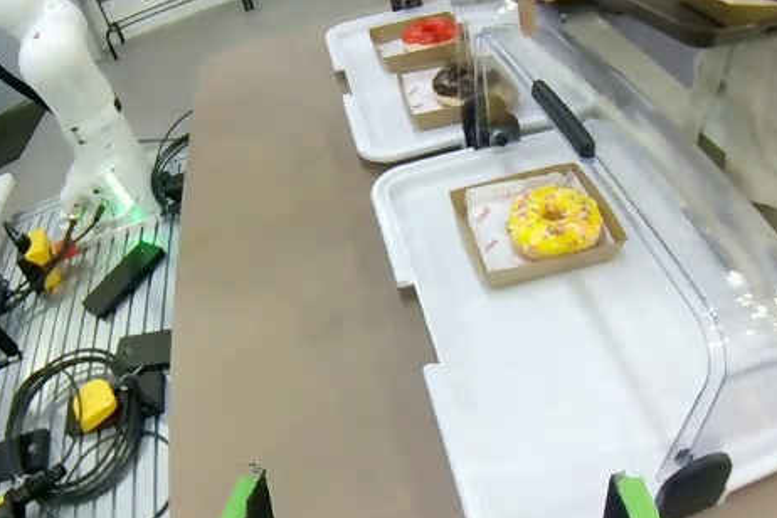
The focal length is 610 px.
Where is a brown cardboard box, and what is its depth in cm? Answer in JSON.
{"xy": [606, 249], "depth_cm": 55.7}
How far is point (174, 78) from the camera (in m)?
3.09
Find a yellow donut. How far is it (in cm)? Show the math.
Pixel: (554, 219)
Edge pixels: (508, 229), (598, 211)
Span in pixels = sqrt((598 - 508)^2 + (229 - 211)^2) = 92 px
Real span ≈ 9.2 cm
Distance from the camera = focal length * real span / span in pixels = 610 * 9.2 / 92 = 61.0 cm
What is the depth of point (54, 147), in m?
2.90
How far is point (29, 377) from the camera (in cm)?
76.2
